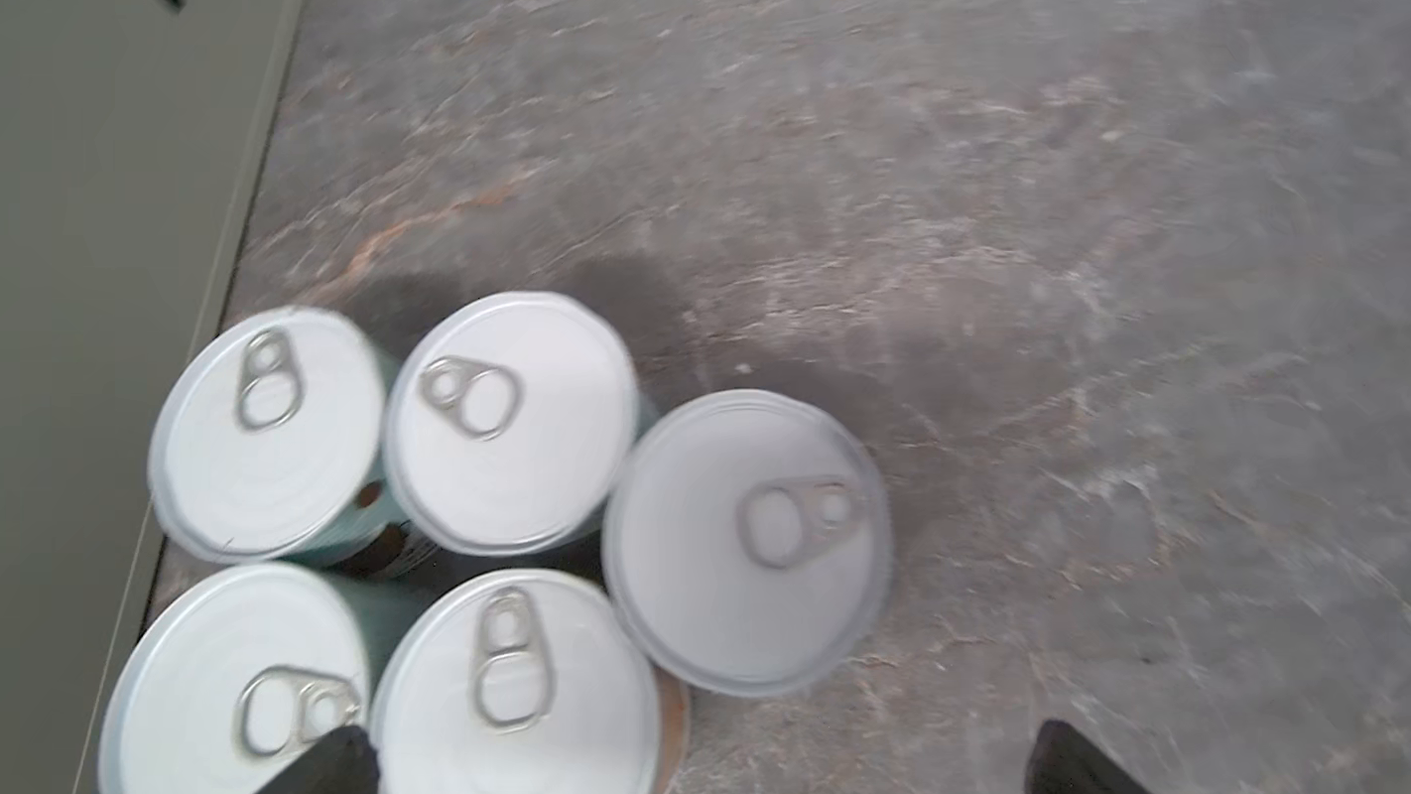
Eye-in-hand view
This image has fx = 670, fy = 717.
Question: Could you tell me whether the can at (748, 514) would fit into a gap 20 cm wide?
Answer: yes

